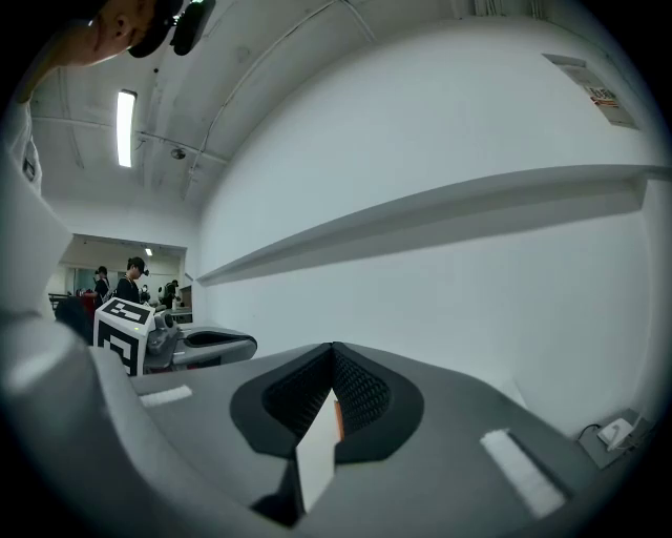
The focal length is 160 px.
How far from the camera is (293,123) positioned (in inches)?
36.47

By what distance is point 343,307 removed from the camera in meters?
0.79

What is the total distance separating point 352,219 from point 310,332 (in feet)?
2.27

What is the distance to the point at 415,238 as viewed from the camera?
0.61m

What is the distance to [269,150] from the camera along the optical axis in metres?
1.08

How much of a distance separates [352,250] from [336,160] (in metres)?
0.44

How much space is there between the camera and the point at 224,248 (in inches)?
58.00

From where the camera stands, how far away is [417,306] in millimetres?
588

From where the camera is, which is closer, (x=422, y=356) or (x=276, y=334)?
(x=422, y=356)

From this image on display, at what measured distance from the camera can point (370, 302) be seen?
710 mm

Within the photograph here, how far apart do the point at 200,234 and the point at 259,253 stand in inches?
106.26

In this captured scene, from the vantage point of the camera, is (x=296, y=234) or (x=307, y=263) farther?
(x=307, y=263)

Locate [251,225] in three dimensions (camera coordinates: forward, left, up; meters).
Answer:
(1.099, 0.647, 0.317)

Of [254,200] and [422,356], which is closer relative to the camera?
[422,356]

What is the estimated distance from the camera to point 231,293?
1.68 metres

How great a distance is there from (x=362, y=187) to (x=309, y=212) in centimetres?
28.8

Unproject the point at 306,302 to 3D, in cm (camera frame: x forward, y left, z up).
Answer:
(94.4, 18.7, -21.4)

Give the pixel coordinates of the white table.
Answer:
(315,462)
